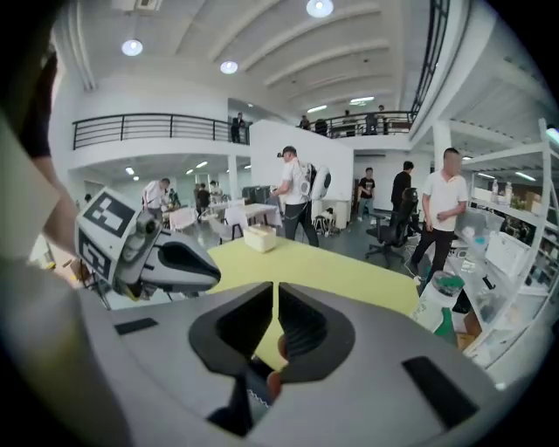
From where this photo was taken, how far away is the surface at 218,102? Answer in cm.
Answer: Looks like 386.9cm.
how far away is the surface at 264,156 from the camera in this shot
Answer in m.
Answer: That's 4.717m.
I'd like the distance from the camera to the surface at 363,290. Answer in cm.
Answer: That's 47.3cm.
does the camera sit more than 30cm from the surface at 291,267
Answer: Yes.
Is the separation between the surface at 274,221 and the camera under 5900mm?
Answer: Yes.
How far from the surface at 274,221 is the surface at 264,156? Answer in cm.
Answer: Close to 333.9cm.
